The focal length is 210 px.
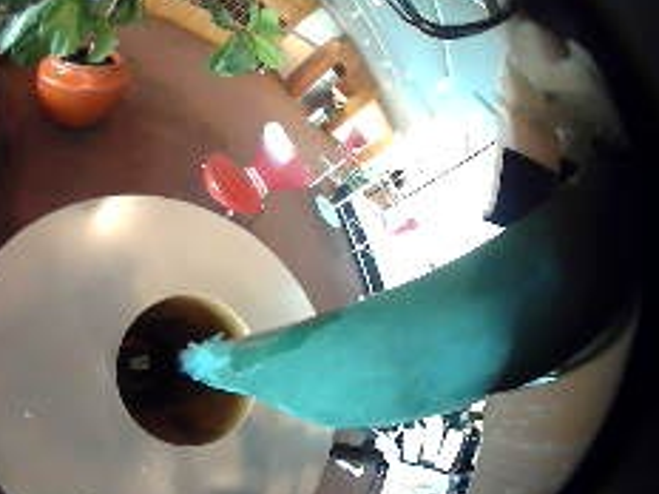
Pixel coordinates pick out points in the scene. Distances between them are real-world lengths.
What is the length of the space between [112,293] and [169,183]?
51.50 inches

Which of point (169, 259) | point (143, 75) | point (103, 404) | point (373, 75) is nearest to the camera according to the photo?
point (103, 404)

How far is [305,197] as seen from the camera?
2988 millimetres

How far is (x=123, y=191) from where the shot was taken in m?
0.840

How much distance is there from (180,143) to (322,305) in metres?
2.053

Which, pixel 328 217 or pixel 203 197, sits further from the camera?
pixel 328 217

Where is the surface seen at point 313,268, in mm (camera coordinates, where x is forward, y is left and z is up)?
(2309, 161, -230)

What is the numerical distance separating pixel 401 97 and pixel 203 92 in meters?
5.285

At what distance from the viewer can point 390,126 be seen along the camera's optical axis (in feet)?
18.726

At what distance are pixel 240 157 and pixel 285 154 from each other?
1188 mm

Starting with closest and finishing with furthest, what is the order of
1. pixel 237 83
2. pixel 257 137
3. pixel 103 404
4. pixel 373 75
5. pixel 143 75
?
pixel 103 404, pixel 143 75, pixel 257 137, pixel 237 83, pixel 373 75

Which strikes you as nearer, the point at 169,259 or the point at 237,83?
the point at 169,259

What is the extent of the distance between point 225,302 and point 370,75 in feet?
23.656

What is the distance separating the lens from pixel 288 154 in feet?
3.899

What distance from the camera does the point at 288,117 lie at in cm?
432.0

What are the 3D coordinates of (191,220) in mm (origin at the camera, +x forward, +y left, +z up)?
(435, 326, 69)

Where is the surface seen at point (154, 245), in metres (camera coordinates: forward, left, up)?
(0.331, 0.346, 0.004)

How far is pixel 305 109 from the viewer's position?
20.267ft

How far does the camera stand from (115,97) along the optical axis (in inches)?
26.38

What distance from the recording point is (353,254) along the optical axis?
3499 mm

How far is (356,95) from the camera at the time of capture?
5648mm

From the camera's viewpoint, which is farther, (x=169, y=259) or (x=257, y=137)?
(x=257, y=137)

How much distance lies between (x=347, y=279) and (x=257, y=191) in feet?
6.351
